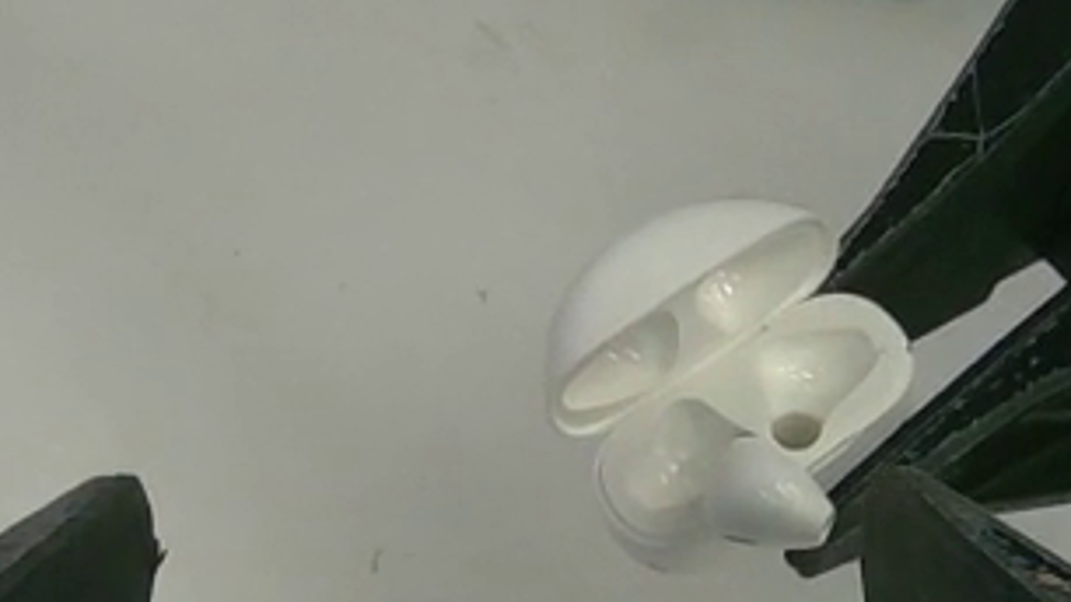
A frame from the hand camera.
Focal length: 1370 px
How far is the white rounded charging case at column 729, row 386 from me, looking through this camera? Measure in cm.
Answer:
18.7
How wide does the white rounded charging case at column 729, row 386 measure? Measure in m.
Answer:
0.044
